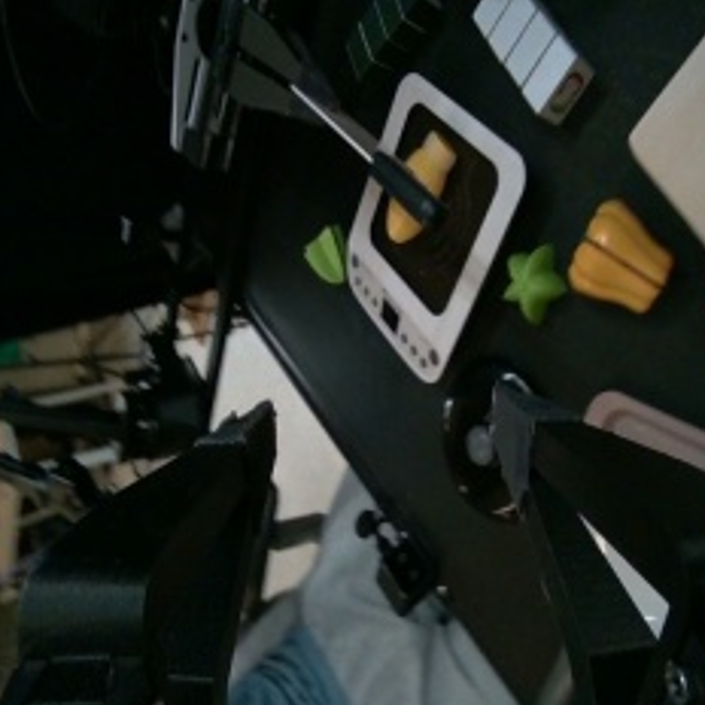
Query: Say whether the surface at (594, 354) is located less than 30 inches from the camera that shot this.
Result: yes
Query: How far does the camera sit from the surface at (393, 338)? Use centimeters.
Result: 49.1 centimeters
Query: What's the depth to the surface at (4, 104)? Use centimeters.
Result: 60.1 centimeters
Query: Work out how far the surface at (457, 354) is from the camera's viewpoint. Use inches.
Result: 18.0 inches
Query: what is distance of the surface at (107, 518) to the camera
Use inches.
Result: 3.4 inches
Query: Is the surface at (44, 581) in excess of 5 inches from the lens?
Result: no
